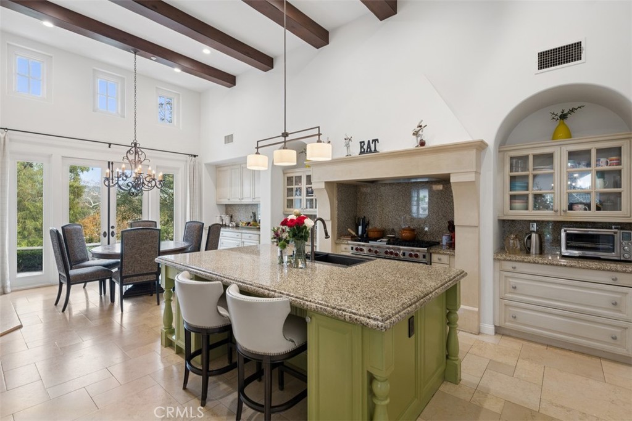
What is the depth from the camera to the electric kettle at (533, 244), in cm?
317.4
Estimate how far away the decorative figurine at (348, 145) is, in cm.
417.6
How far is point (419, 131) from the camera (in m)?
3.497
